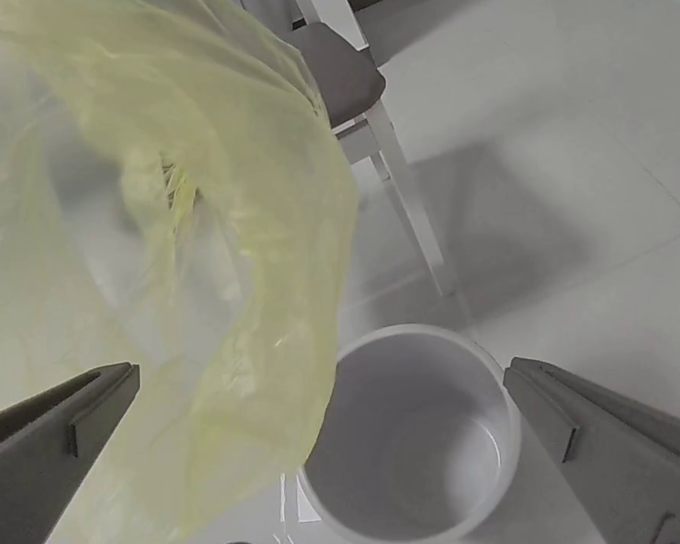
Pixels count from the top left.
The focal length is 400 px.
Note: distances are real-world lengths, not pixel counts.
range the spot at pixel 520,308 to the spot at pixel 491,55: 86.5 cm
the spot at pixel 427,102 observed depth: 107.7 cm
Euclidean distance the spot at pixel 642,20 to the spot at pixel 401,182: 110.9 cm
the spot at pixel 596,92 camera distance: 82.6 cm
